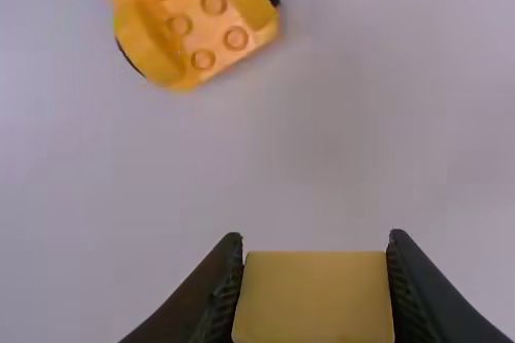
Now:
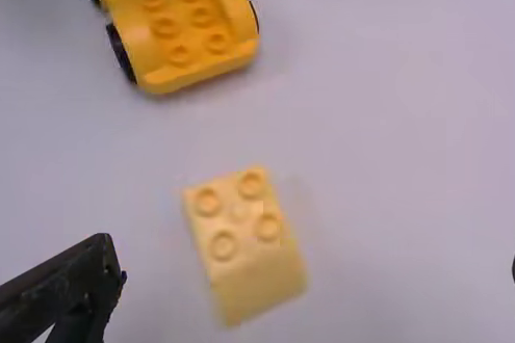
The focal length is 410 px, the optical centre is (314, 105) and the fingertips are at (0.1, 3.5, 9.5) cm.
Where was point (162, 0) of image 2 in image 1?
out of view
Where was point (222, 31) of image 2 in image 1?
[237, 21]
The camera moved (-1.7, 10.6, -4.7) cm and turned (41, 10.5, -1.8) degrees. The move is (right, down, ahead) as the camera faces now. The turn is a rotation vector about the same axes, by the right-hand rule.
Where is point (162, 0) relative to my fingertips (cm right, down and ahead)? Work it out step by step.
In image 1: out of view, so can't triangulate
Depth by eye ≈ 17.8 cm
Right of the camera = (x - centre x) · depth / focal length = (162 - 314) · 17.8 / 410 = -6.6 cm
Down from the camera = (y - centre y) · depth / focal length = (0 - 105) · 17.8 / 410 = -4.6 cm
From the fingertips = (right, down, depth) - fingertips = (-6.6, -4.6, 17.8) - (0.1, 3.5, 9.5) = (-6.7, -8.1, 8.3) cm
If I closed now, would that point be between the fingertips? no
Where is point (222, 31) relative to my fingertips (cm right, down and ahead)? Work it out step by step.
In image 1: (237, 21)
Lens distortion: small
With the camera's turn undone = (237, 21) rotated by (-41, -10.5, 1.8) degrees = (135, 337)
Parallax in y = 337 - 31 = 306 px
Pixels from centre = 337 - 105 = 232 px
Depth = (focal length · move down - pixels from centre · move ahead) / parallax = (410 · 10.6 - 232 · (-4.7)) / 306 = (4346 - (-1090.4)) / 306 = 5436.4 / 306 = 17.8 cm
Right of the camera = (x - centre x) · depth / focal length = (222 - 314) · 17.8 / 410 = -4.0 cm
Down from the camera = (y - centre y) · depth / focal length = (31 - 105) · 17.8 / 410 = -3.2 cm
From the fingertips = (right, down, depth) - fingertips = (-4.0, -3.2, 17.8) - (0.1, 3.5, 9.5) = (-4.1, -6.7, 8.3) cm
If I closed now, would that point be between the fingertips? no
